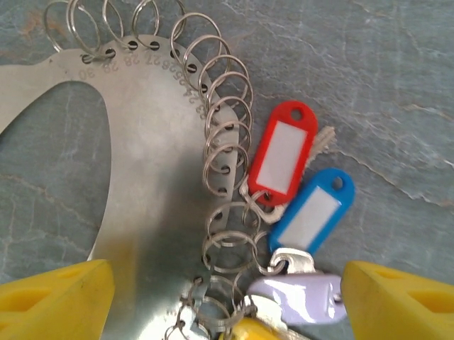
Turn the image a quarter turn counterclockwise. Which of the red-tagged key at pixel (291, 131) or the blue tag at pixel (323, 201) would then be further left? The red-tagged key.
Pushing the blue tag at pixel (323, 201) from its left side in the image, would it travel toward the middle or the edge of the photo? The edge.
If the photo were flipped upside down, which of the blue tag at pixel (323, 201) or the red-tagged key at pixel (291, 131) would end up nearer the top edge? The blue tag.
